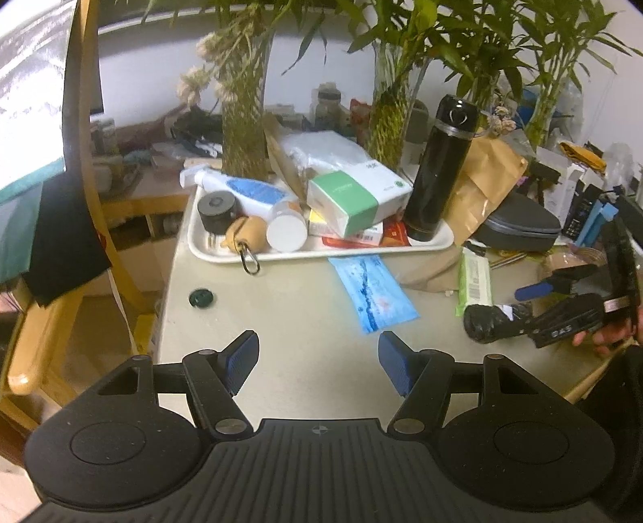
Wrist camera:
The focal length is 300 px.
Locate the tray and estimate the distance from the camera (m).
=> 321,252, 0.408 m
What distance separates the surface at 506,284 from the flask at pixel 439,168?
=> The distance separating the surface at 506,284 and the flask at pixel 439,168 is roughly 0.228 m.
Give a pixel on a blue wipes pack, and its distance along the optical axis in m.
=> 372,292, 0.371 m
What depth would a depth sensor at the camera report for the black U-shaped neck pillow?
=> The camera can't see the black U-shaped neck pillow from here.
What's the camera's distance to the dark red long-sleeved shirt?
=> I can't tell, because I don't see any dark red long-sleeved shirt.
